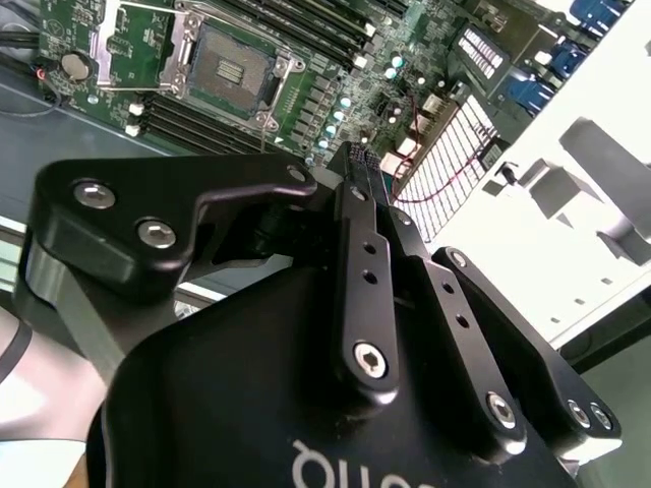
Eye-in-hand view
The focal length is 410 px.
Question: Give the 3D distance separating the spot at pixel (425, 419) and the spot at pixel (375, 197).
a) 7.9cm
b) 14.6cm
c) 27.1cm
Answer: a) 7.9cm

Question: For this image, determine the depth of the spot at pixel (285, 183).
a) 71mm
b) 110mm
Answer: b) 110mm

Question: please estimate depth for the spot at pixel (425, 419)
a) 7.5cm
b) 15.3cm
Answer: a) 7.5cm

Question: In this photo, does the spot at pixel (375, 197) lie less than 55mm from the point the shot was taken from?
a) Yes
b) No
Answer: b) No

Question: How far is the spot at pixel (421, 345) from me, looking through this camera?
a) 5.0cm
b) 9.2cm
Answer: b) 9.2cm

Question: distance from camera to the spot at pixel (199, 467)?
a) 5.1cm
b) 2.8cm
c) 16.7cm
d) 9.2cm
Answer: a) 5.1cm

